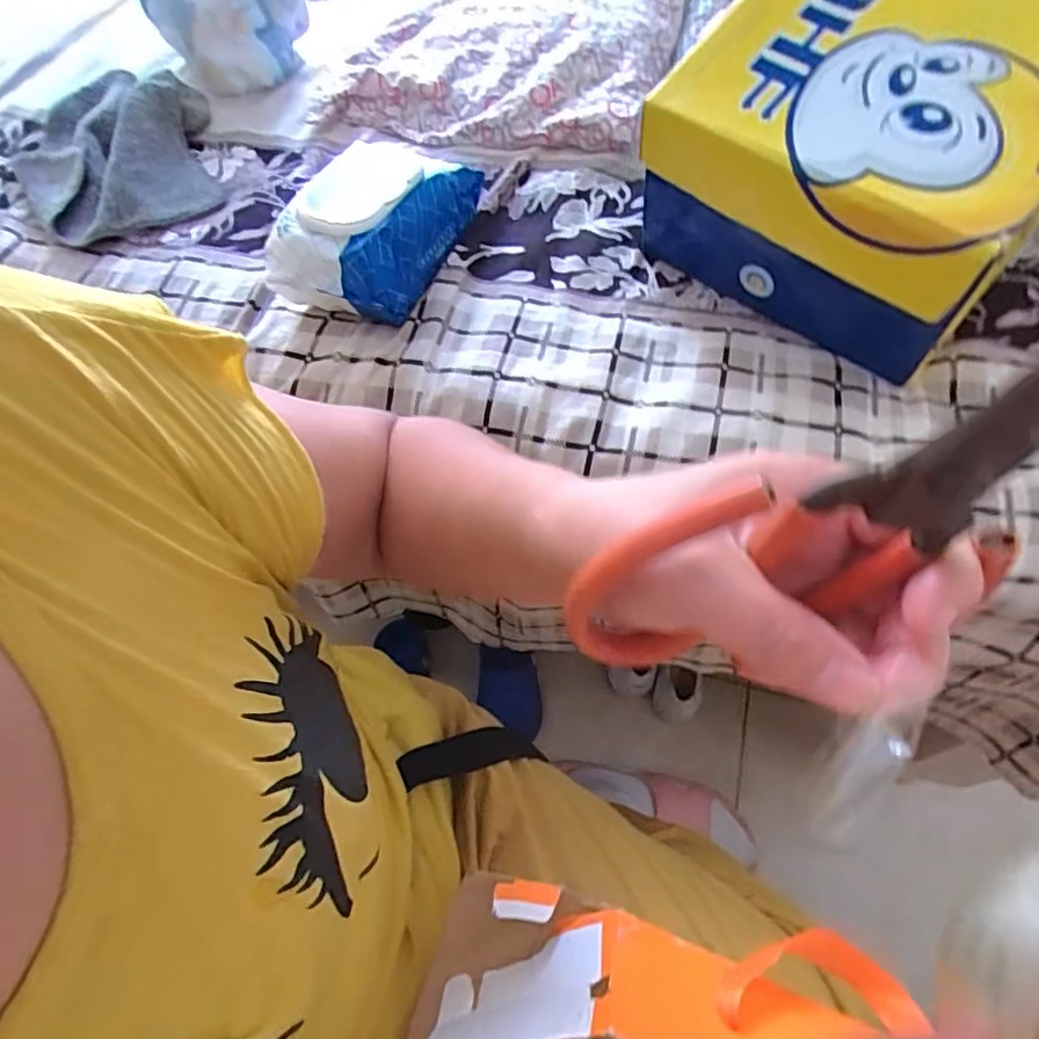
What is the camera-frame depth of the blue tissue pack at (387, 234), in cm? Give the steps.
Opposite edges: (286, 205), (446, 257)
True span parallel to the image plane ~ 12.3 cm
Apparent span = sqrt((446 - 286)**2 + (257 - 205)**2) = 168 px
Focal length ~ 650 px
Distance from the camera = focal length * true span / apparent span = 650 * 12.3 / 168 = 47.6 cm
